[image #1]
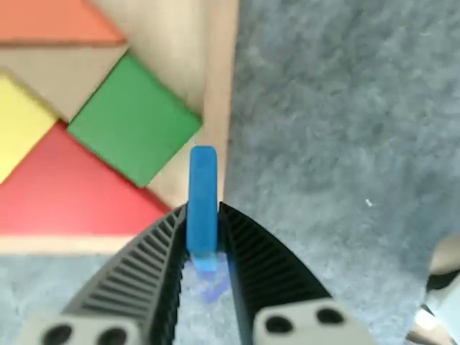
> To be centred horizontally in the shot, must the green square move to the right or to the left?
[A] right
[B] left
[A] right
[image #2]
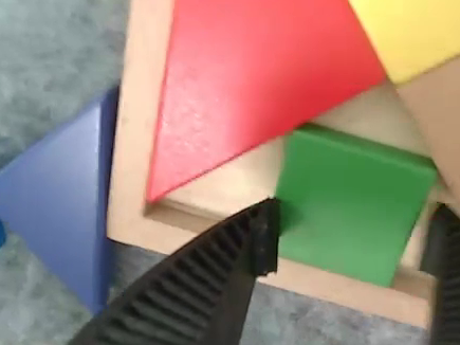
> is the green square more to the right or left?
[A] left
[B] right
[B] right
